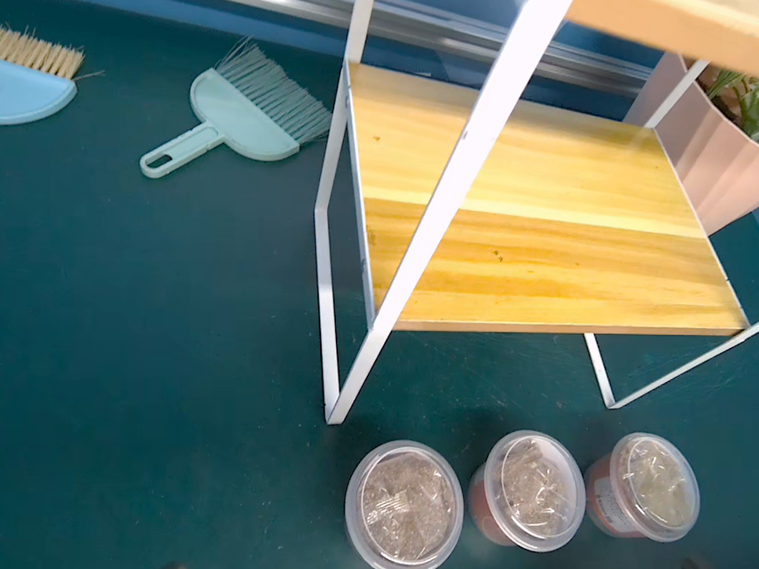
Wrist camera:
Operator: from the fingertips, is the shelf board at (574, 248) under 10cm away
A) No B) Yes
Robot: A)
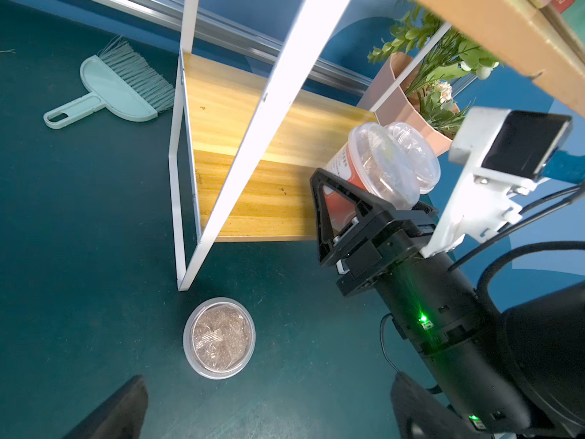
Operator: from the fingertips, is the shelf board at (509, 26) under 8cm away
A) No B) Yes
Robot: A)
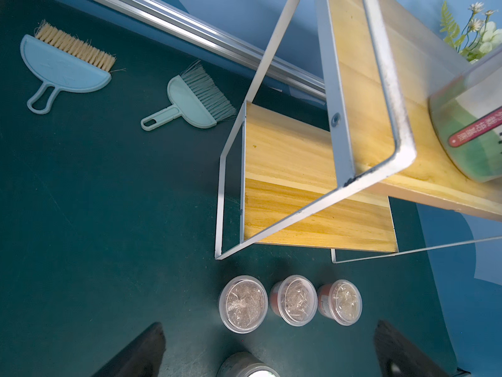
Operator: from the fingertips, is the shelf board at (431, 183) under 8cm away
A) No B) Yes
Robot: A)
